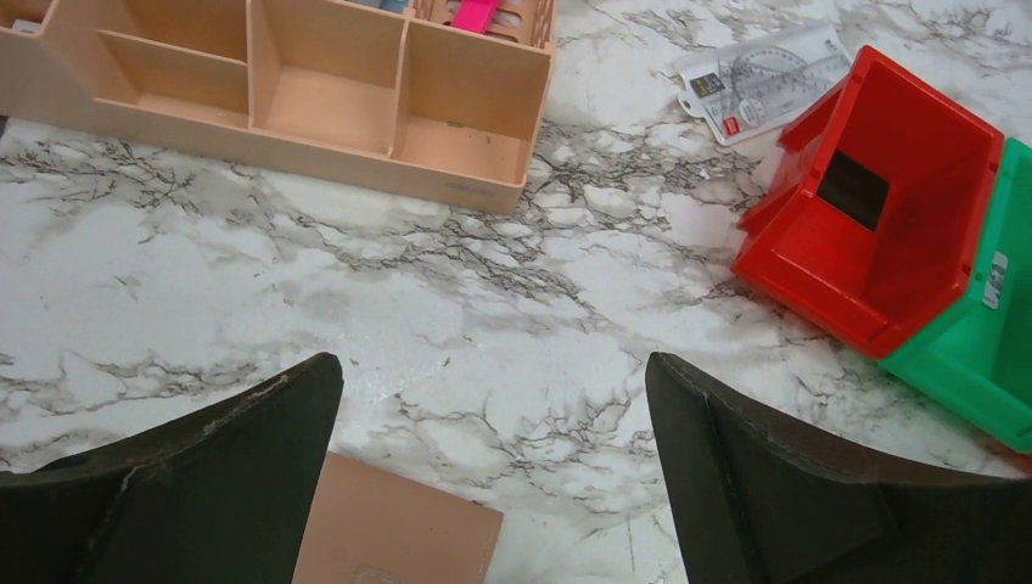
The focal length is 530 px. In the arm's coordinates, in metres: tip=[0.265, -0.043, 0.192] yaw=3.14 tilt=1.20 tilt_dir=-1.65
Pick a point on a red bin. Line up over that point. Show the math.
Red bin: pixel (862, 225)
Where the gripper would land: (449, 422)
Offset right in the image ≈ 0.318 m
Offset up in the image ≈ 0.154 m
Image right, in the arm's axes = (cos(yaw), sin(yaw)) = (cos(3.14), sin(3.14)) = (-1.000, 0.002)
Image up, in the arm's axes = (-sin(yaw), cos(yaw)) = (-0.002, -1.000)
Move = offset right · image right + offset up · image up = 0.318 · (-1.000, 0.002) + 0.154 · (-0.002, -1.000) = (-0.318, -0.153) m
Goal = tip + move = (0.265, -0.043) + (-0.318, -0.153) = (-0.053, -0.196) m
Distance to move = √((-0.318)² + (-0.153)²) = 0.353 m
Lined up before moving (within 0.02 m)? 0.353 ≥ 0.02, so no
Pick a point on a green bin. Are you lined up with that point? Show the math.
Green bin: pixel (972, 389)
Where the gripper would land: (449, 422)
Offset right in the image ≈ 0.340 m
Offset up in the image ≈ 0.020 m
Image right, in the arm's axes = (cos(yaw), sin(yaw)) = (cos(3.14), sin(3.14)) = (-1.000, 0.002)
Image up, in the arm's axes = (-sin(yaw), cos(yaw)) = (-0.002, -1.000)
Move = offset right · image right + offset up · image up = 0.340 · (-1.000, 0.002) + 0.020 · (-0.002, -1.000) = (-0.340, -0.019) m
Goal = tip + move = (0.265, -0.043) + (-0.340, -0.019) = (-0.075, -0.062) m
Distance to move = √((-0.340)² + (-0.019)²) = 0.341 m
Lined up (within 0.02 m)? 0.341 ≥ 0.02, so no
